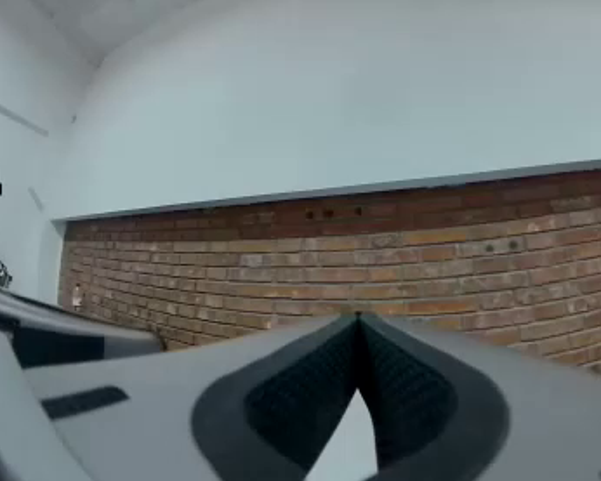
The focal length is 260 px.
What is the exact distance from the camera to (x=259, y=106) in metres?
1.065

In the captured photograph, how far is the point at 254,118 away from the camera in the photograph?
106.4cm

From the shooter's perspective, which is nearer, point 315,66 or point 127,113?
point 315,66

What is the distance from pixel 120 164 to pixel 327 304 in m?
1.492

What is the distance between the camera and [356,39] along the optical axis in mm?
911

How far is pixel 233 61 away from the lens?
1211 mm

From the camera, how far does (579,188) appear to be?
59.5cm

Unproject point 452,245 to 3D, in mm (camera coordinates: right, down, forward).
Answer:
(506, 34, 797)

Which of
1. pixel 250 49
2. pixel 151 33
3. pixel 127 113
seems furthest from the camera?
pixel 151 33

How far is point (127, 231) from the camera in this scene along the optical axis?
62.07 inches

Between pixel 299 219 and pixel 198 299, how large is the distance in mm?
612

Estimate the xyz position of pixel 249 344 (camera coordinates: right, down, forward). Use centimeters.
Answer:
(-1.7, 3.5, 8.9)

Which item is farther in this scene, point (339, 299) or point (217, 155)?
point (217, 155)

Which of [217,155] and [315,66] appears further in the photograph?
[217,155]

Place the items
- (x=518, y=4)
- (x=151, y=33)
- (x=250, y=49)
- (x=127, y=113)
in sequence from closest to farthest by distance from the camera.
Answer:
(x=518, y=4)
(x=250, y=49)
(x=127, y=113)
(x=151, y=33)

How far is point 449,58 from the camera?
726 millimetres

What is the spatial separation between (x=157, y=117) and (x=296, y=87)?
940mm

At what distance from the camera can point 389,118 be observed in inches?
31.61

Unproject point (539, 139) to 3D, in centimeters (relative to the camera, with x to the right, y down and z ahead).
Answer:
(74.6, -29.0, 56.9)

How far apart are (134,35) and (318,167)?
2.645m

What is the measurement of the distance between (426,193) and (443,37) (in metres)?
0.667

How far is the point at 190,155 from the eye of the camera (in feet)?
3.950

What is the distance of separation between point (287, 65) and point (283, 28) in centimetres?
30.6
